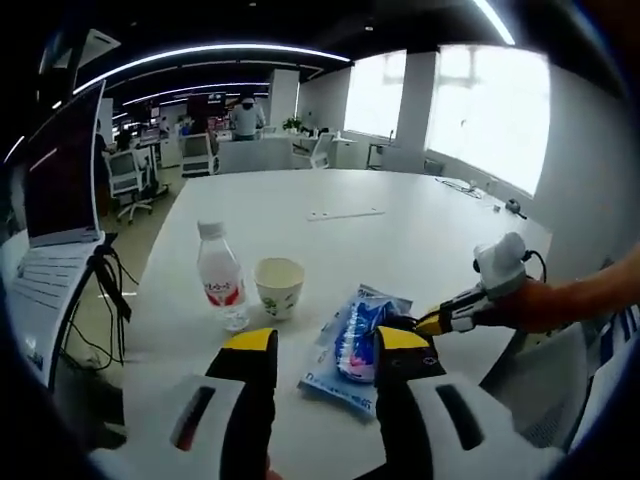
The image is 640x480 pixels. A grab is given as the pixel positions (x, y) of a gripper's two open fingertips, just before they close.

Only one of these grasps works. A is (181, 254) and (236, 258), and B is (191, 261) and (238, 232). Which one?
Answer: B

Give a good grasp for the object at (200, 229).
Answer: [[190, 247], [237, 245]]

